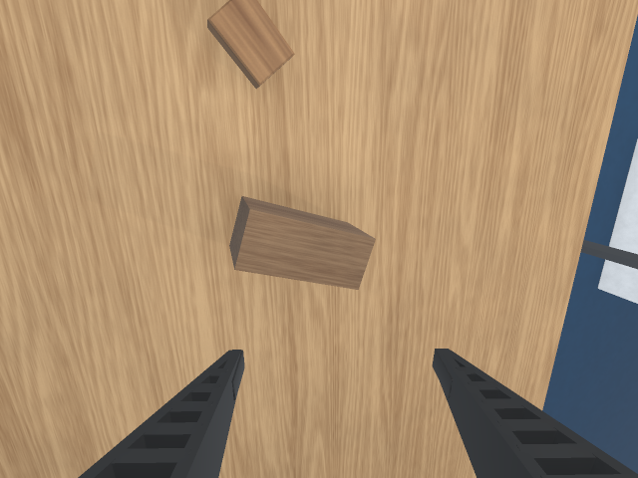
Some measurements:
**Are you pointing at the block @ (250,39) closely enough that the miss is under 2 inches? (yes/no)**
no

**How far am I from the spot at pixel (546,43), measured at the fingertips? In inches, please.**
approx. 11.0 inches

**how far left-right is the block @ (298,245) relative to the hand
In inches, please.**
left: 0.7 inches

**How far is the spot at pixel (192,298) from the end effector fingertips? In inches, please.**
approx. 5.0 inches

**Calculate the end-effector-frame translation, excluding approach, that aligns the gripper with the spot at pixel (284,190). In inches, please.**
left: 1.1 inches; up: 1.7 inches

**Give the along-axis distance from the fingertip plane to the block @ (298,245). In inches, please.**
approx. 2.6 inches

**Could you estimate how far the spot at pixel (284,190) is from the camera? In inches, please.**
approx. 8.3 inches

**How far forward, along the gripper's axis, is the block @ (250,39) from the tips of the jaws? In inches, please.**
approx. 3.6 inches

